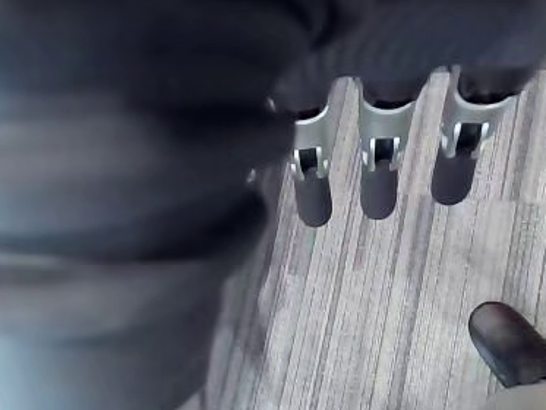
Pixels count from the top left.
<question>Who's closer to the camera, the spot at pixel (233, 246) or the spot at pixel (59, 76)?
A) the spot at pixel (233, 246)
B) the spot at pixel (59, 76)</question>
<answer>B)</answer>
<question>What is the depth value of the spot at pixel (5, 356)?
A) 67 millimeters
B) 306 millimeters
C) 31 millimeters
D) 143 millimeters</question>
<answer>A)</answer>
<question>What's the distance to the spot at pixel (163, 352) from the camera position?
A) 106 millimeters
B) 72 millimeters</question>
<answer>B)</answer>
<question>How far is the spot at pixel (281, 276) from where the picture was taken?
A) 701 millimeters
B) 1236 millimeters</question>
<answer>A)</answer>
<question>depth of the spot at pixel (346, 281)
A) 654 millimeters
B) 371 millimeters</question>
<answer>A)</answer>
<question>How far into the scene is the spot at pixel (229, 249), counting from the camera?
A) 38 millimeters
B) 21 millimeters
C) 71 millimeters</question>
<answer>C)</answer>
